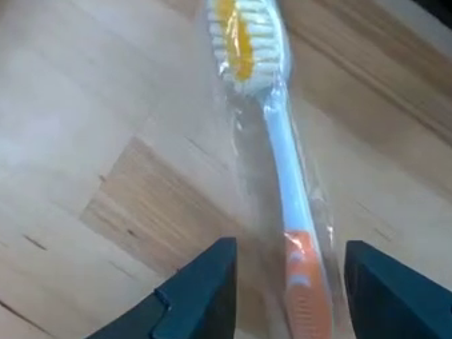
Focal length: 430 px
Q1. To center the gripper's aim on the toothbrush seen at (286, 198), which vertical direction in the camera picture? Answer in a sentence.
A1. Camera frame says up.

